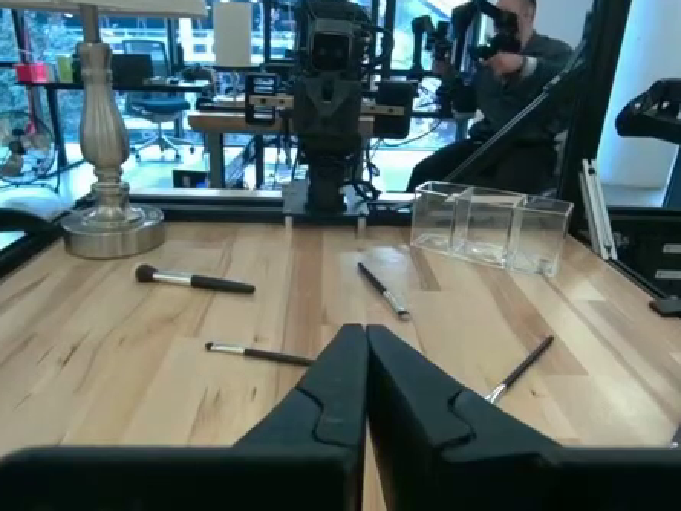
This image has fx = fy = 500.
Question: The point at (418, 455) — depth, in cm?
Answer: About 6.8 cm from the camera.

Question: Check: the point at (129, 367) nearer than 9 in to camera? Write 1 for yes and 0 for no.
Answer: 0

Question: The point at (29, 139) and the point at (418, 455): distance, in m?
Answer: It comes to 4.538 m.

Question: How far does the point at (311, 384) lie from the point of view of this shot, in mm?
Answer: Roughly 75 mm from the viewpoint.

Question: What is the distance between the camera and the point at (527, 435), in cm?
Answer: About 6.1 cm from the camera.

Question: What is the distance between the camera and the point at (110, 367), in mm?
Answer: About 397 mm.

